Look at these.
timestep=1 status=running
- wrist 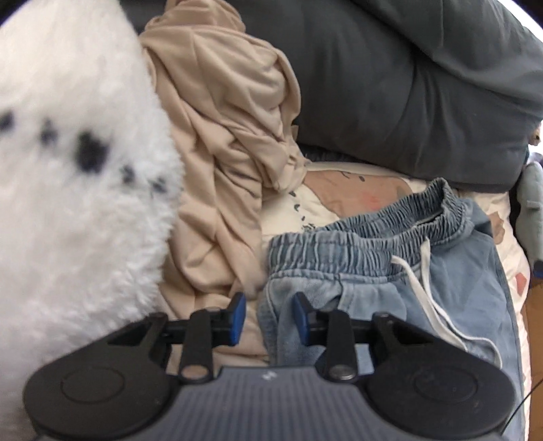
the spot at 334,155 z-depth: 34.4 cm.
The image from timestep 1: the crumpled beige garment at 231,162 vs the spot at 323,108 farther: The spot at 323,108.
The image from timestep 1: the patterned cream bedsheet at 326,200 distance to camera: 28.9 cm.
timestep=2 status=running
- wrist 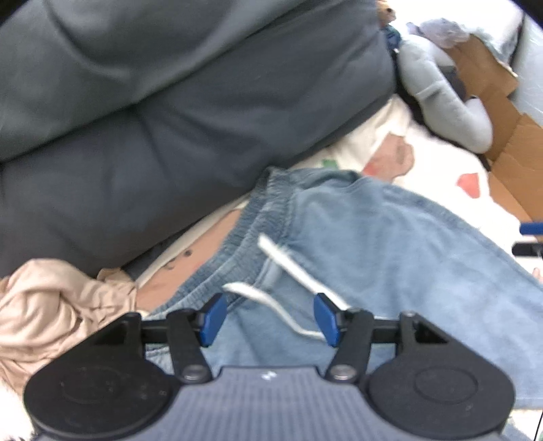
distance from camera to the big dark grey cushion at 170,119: 23.0 cm.
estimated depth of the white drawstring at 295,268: 28.6 cm.
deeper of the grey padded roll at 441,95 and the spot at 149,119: The grey padded roll at 441,95.
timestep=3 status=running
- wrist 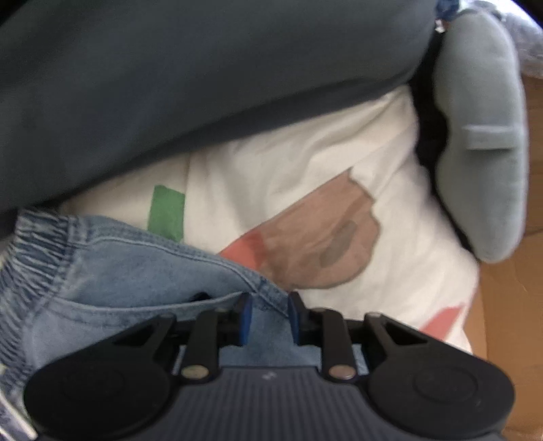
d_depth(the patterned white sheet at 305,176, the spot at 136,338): 7.1 cm.
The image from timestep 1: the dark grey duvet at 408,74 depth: 23.2 cm.
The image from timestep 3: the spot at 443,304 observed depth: 16.5 cm.
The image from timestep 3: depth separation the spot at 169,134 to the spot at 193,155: 5.4 cm.
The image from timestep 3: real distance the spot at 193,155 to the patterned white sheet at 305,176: 7.7 cm.
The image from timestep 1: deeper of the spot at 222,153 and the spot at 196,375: The spot at 222,153.
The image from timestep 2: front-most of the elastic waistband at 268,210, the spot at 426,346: The spot at 426,346.
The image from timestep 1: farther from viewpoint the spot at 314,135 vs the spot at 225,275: The spot at 314,135.
